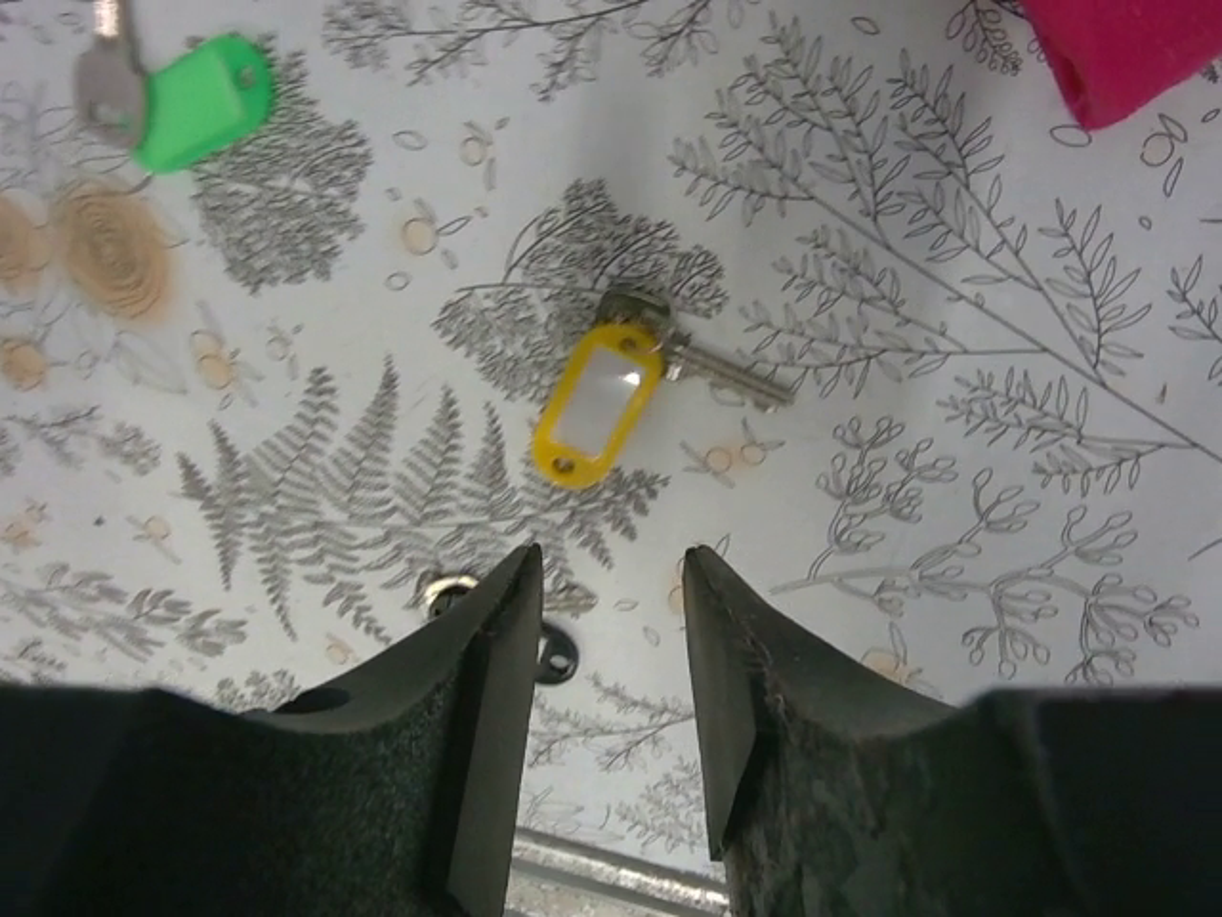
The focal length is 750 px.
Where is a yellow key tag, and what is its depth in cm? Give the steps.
Pixel: (613, 373)
Edge pixels: (559, 385), (635, 424)
Apparent size = √((635 - 559)² + (424 - 385)²) = 85 px
Real size ≈ 2.2 cm
Distance from the camera = focal length × real size / apparent size = 750 × 2.2 / 85 = 19.4 cm
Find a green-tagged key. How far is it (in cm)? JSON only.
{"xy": [214, 94], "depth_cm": 18.4}
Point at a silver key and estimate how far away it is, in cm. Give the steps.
Pixel: (621, 304)
Edge pixels: (603, 296), (768, 411)
Apparent size = √((768 - 603)² + (411 - 296)²) = 201 px
Real size ≈ 5.0 cm
Distance from the camera = focal length × real size / apparent size = 750 × 5.0 / 201 = 18.7 cm
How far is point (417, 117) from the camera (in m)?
0.18
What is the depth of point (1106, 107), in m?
0.14
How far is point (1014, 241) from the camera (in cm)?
15.9
